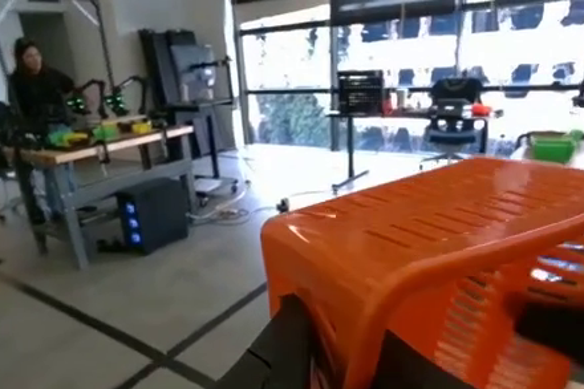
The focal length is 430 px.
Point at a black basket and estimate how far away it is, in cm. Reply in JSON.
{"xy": [361, 84], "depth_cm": 445.3}
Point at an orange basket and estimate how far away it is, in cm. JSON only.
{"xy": [441, 271], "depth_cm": 7.6}
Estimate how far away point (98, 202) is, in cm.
351.0
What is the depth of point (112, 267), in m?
3.22
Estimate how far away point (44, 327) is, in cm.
251.4
